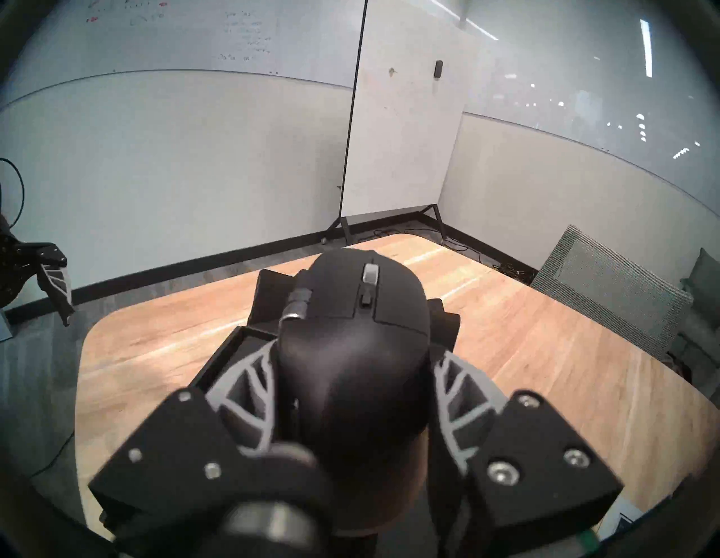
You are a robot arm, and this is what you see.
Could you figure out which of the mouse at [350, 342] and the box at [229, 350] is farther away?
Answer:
The box.
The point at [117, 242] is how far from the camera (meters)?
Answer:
1.4 m.
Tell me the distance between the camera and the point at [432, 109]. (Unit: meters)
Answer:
2.1 m.
